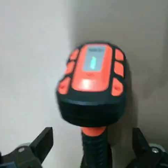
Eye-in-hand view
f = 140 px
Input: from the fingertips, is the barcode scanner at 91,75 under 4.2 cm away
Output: no
